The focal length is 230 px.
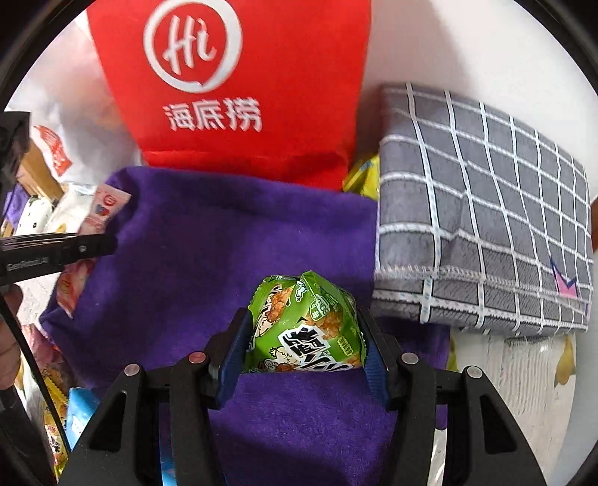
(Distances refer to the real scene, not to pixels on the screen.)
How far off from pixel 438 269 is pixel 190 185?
8.43 inches

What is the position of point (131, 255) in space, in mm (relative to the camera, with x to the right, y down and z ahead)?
(-170, 1, 180)

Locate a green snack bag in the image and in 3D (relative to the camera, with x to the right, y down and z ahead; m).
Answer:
(304, 332), at (0.000, 0.030, 0.085)

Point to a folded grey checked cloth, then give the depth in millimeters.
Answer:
[482, 209], 135 millimeters

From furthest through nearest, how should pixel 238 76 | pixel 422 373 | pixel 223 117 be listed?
pixel 223 117 > pixel 238 76 > pixel 422 373

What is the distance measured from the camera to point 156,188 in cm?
20.1

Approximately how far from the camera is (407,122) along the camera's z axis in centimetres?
16.1

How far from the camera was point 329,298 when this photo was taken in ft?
0.301

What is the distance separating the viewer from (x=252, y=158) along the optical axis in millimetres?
176

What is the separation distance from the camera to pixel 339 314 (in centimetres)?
8.9

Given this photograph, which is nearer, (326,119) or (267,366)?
(267,366)

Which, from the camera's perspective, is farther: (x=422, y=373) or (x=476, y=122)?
(x=476, y=122)

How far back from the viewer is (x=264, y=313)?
97mm

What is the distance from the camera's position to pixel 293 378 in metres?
0.134

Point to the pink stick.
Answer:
(101, 213)

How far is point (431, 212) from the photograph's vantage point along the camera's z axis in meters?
0.130

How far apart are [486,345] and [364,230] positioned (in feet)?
0.486

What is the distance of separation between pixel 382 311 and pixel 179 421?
0.382 feet

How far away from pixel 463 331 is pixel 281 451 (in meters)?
0.160

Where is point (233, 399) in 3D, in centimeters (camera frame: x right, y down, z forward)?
(-4.7, 9.5, 12.5)
